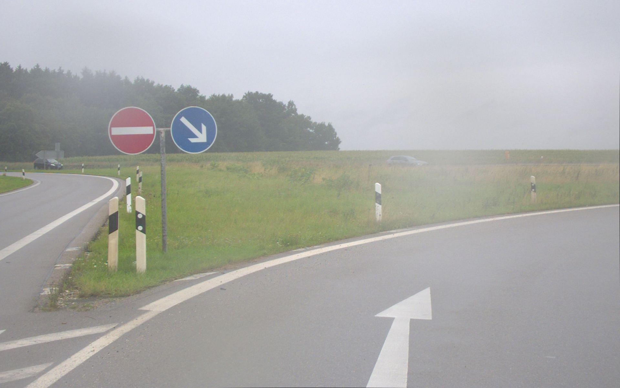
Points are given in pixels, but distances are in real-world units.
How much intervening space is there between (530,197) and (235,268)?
22.9 m

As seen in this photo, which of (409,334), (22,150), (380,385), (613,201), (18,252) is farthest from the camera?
(613,201)

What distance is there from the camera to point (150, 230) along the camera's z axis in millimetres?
14595

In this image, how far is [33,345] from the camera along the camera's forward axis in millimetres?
8884

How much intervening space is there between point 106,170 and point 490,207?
16184 mm

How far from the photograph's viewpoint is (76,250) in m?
17.2

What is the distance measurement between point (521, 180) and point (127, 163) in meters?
30.2

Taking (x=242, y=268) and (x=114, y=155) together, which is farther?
(x=114, y=155)

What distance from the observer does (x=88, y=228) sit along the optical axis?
17245mm

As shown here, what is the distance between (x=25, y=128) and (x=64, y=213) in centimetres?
143

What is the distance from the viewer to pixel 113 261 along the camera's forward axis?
682 inches

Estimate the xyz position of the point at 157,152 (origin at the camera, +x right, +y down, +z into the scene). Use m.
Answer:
(-2.38, -0.59, 17.45)

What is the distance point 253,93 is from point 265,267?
10.6 ft

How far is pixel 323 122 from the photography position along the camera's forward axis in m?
17.7

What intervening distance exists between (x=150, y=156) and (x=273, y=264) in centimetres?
284

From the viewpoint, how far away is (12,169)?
55.8ft

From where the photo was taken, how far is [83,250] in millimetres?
17236

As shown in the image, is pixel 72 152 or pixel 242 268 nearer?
pixel 242 268

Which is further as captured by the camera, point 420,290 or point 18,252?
point 18,252

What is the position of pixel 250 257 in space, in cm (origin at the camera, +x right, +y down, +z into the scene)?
(-88, 103, 1697)

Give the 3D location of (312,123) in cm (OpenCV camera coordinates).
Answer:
(7, -104, 1755)

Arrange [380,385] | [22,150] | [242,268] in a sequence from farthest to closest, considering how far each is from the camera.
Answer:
[22,150] > [242,268] > [380,385]

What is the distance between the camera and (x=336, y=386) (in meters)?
7.71
